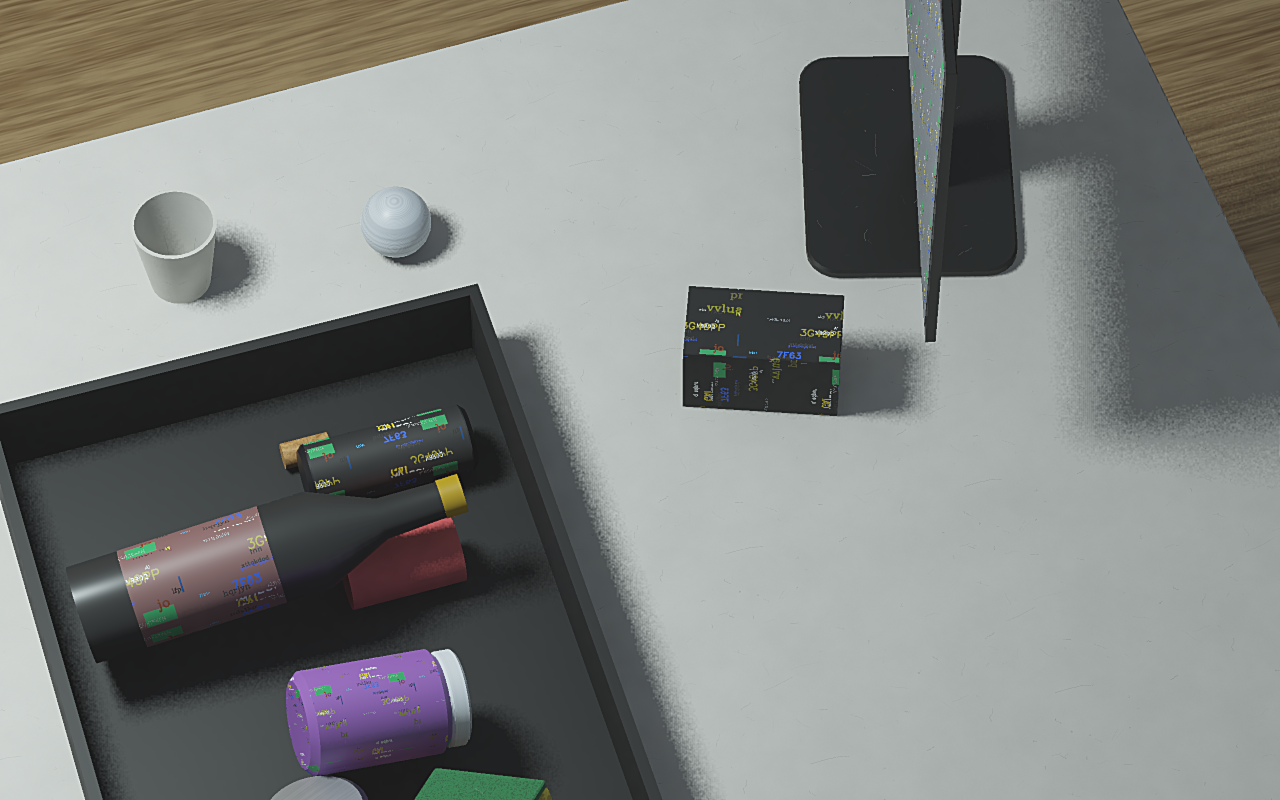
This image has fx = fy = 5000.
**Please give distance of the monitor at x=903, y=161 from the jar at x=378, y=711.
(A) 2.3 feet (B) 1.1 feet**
(A) 2.3 feet

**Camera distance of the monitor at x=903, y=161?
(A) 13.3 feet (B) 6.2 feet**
(A) 13.3 feet

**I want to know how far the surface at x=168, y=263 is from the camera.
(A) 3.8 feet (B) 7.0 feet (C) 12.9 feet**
(C) 12.9 feet

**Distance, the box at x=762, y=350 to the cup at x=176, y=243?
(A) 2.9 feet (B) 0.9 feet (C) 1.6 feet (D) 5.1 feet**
(C) 1.6 feet

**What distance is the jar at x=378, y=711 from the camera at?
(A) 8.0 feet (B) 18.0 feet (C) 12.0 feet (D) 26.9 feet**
(C) 12.0 feet

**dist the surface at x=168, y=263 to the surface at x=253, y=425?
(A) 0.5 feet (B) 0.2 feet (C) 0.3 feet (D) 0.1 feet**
(A) 0.5 feet

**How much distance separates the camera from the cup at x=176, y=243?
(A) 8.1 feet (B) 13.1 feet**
(B) 13.1 feet

